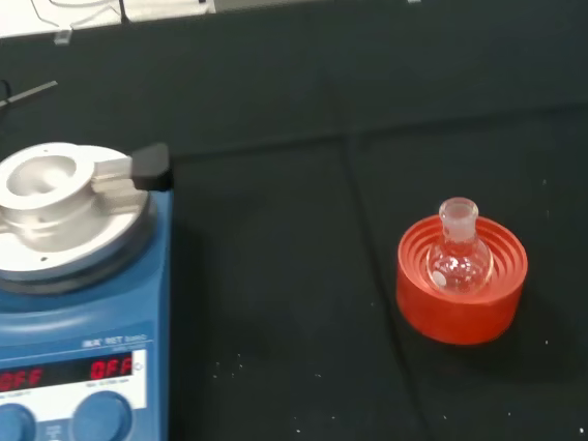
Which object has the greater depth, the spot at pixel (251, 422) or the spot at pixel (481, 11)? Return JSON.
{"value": "spot at pixel (481, 11)"}
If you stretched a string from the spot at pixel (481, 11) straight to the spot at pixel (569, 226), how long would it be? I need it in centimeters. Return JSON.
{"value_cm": 41.7}
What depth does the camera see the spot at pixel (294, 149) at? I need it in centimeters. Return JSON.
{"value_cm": 67.4}
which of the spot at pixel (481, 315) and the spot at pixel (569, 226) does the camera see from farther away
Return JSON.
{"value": "spot at pixel (569, 226)"}
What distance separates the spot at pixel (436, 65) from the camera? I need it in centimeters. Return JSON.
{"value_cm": 77.5}
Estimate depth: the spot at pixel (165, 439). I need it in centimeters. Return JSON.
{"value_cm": 41.7}
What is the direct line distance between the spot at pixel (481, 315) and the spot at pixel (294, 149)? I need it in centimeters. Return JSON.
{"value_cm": 29.3}
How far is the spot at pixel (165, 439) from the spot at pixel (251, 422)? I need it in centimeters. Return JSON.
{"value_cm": 6.2}
